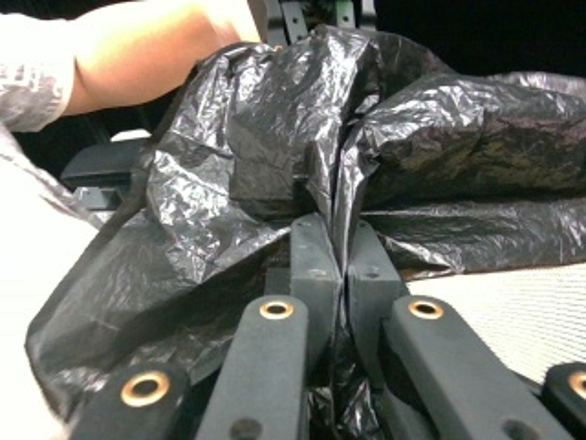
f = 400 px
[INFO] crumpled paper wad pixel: no crumpled paper wad visible
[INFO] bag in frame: yes
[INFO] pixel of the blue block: not in view
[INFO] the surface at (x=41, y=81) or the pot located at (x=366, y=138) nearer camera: no pot in view
